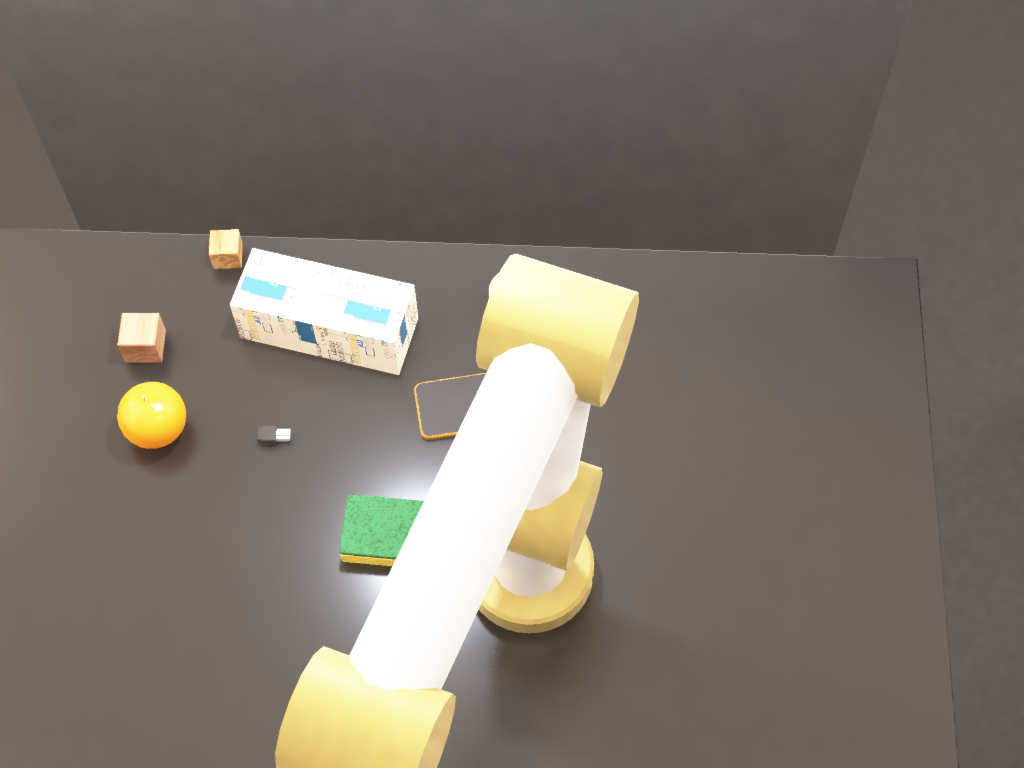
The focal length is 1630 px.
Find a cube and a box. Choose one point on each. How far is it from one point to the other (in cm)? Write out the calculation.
Cube: at (141, 337), depth ≈ 180.7 cm
Box: at (325, 311), depth ≈ 178.2 cm
Offset across the image ≈ 20.9 cm
Depth offset = 180.7 − 178.2 = 2.5 cm
Total distance = √(offset across the image² + depth offset²) = √(20.9² + 2.5²) = 21.0 cm
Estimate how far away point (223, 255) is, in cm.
187.1
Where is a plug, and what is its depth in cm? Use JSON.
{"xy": [272, 435], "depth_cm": 178.2}
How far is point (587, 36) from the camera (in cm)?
211.2
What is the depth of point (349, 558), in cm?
171.4
